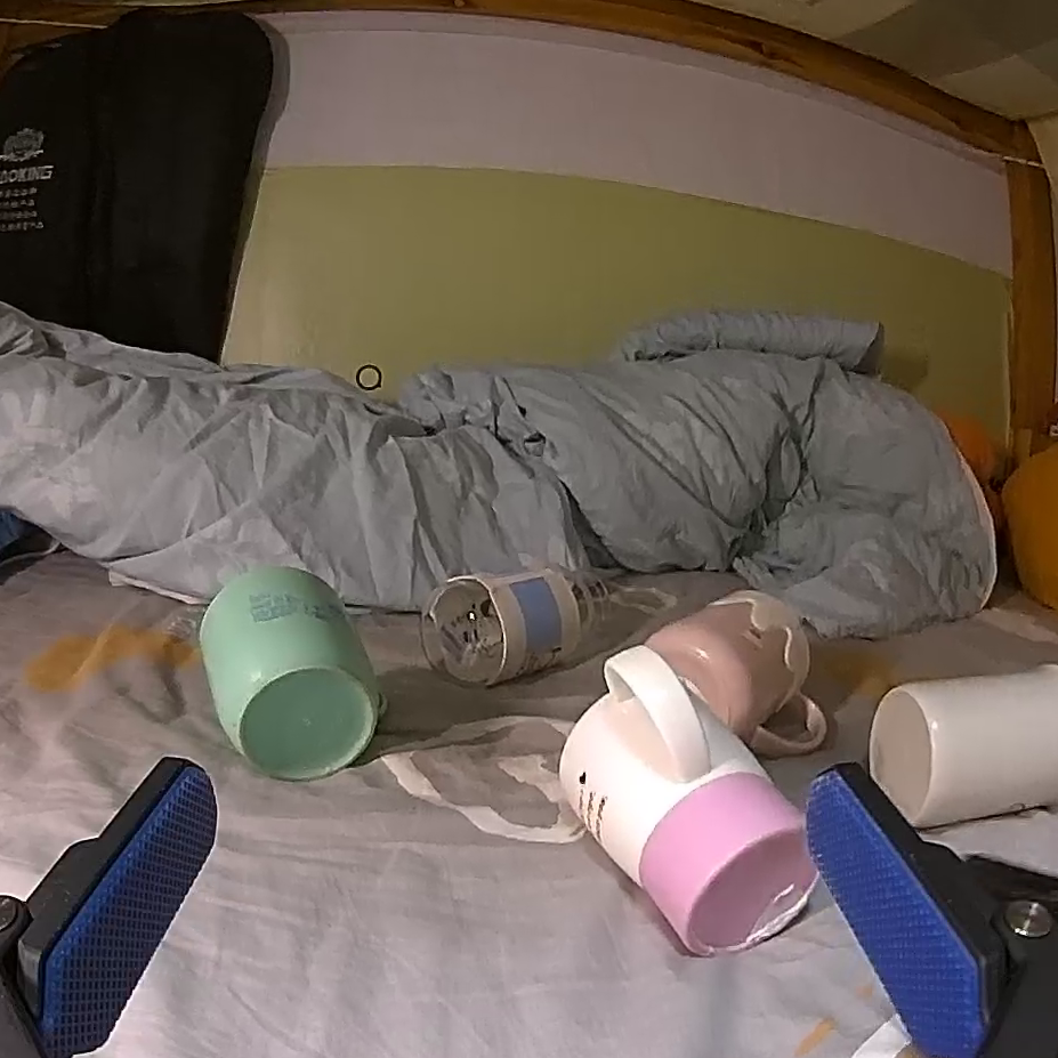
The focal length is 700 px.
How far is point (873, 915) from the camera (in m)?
0.079
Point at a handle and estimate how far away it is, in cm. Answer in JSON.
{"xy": [638, 677], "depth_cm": 25.5}
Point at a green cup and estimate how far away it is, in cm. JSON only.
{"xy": [290, 672], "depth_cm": 31.2}
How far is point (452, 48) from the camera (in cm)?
90.0
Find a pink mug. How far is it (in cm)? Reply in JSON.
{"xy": [740, 652], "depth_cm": 36.8}
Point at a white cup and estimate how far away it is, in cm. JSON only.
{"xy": [980, 744], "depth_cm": 27.1}
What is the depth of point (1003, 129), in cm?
95.2
